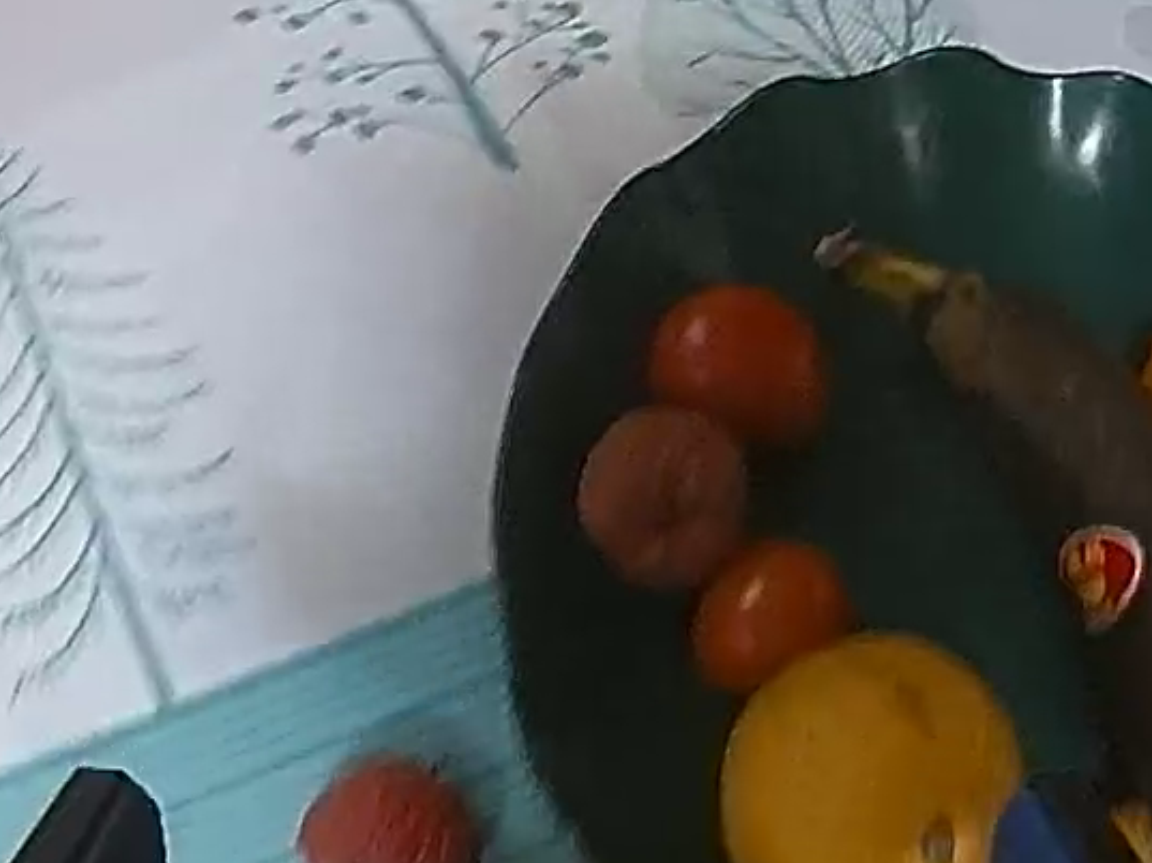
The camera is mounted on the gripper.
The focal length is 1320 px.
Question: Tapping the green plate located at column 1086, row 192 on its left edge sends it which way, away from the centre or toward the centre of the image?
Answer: away from the centre

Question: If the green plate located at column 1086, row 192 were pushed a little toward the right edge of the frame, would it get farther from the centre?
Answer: yes

